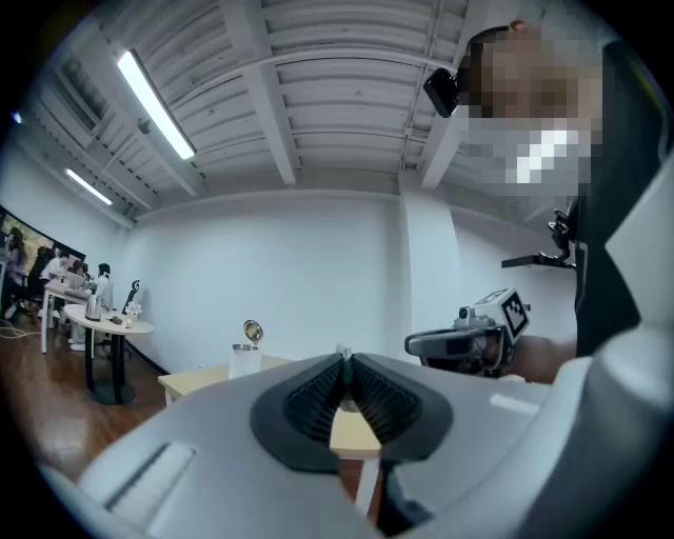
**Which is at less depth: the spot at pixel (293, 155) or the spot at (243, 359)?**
spot at (243, 359)

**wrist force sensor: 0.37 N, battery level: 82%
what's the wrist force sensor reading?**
the wrist force sensor reads 0.37 N.

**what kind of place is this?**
it's an indoor room with white walls, a dark wood-look floor and a white beamed ceiling.

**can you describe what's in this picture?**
a wide fisheye view past a gripper with dark ribbed fingers shows a light wooden table with a white canister with its lid up, a person with a blurred face on the right holding another device with a black and white marker, and a few people around a table in the far left background.

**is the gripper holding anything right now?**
nothing that i can see

